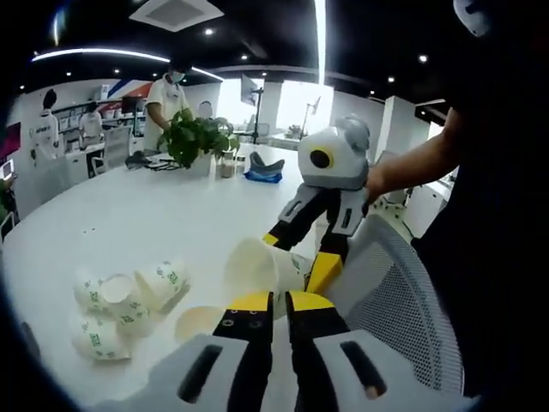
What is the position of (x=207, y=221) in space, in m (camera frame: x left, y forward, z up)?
(0.201, 0.486, -0.042)

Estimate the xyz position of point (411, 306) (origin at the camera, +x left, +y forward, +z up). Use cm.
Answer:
(-16.8, 15.7, -12.7)

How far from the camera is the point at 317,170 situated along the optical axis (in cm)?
20.3

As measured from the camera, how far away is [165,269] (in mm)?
236

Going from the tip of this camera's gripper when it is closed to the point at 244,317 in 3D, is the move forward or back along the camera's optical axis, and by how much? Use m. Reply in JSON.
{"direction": "back", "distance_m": 0.050}

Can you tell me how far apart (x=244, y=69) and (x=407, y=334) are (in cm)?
610.7

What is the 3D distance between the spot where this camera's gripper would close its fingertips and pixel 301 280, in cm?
2.9

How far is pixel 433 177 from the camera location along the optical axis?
0.776 ft

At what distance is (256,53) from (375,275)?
17.548 feet

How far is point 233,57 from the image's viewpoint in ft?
11.973

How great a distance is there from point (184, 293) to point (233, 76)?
20.932 feet

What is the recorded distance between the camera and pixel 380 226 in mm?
281

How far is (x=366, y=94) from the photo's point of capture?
14.596 ft

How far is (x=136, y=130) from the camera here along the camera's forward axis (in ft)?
10.070

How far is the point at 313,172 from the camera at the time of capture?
20.9 centimetres

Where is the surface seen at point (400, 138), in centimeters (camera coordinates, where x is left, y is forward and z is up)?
(-335.6, 393.8, 186.4)

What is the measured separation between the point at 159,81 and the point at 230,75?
503.0cm

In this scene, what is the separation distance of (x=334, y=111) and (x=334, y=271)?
586.3cm

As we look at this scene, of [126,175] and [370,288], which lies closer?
[370,288]

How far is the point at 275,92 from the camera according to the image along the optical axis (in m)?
4.848

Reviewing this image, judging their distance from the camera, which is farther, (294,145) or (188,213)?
(294,145)

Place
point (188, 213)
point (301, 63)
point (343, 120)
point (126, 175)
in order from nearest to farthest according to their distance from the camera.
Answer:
point (343, 120) < point (188, 213) < point (126, 175) < point (301, 63)

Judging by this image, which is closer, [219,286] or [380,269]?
[380,269]

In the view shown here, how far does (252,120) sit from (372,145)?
4.317 meters

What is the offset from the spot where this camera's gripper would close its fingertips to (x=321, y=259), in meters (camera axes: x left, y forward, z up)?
(-0.041, 0.033, 0.002)

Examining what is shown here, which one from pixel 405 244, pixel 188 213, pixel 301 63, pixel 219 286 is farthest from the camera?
pixel 301 63

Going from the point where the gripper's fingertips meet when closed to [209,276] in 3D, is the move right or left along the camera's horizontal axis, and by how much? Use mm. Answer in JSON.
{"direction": "left", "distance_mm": 130}
